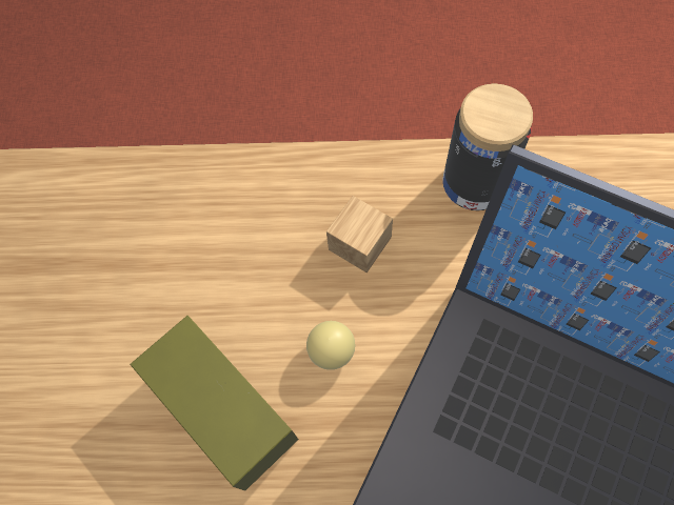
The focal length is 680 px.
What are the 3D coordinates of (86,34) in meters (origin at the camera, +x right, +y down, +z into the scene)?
(-0.602, -0.527, 1.645)

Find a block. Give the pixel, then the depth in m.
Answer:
(359, 234), 0.607 m

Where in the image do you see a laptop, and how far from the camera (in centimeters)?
[601,360], 58.6 centimeters

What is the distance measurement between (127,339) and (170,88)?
107.4 centimetres

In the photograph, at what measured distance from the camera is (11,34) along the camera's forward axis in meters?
1.654

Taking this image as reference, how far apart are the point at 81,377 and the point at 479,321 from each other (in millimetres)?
361

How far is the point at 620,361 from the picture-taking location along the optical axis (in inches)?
22.88

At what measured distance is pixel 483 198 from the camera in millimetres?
628

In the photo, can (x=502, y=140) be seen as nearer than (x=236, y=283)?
Yes

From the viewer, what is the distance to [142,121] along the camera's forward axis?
1543 mm

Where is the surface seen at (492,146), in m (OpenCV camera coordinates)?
(0.127, -0.086, 0.549)

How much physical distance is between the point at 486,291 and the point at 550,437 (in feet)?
0.436

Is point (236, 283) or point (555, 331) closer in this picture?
point (555, 331)

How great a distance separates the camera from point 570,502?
543mm

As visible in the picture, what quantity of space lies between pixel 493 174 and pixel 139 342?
0.352 metres

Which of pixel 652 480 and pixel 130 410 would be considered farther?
pixel 130 410

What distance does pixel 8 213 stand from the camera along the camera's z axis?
26.72 inches

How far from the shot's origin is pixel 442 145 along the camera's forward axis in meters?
0.689

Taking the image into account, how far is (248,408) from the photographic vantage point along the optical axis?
1.759ft

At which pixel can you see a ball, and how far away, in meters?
[331, 345], 0.570 meters

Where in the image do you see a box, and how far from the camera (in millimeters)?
(214, 404), 539 millimeters
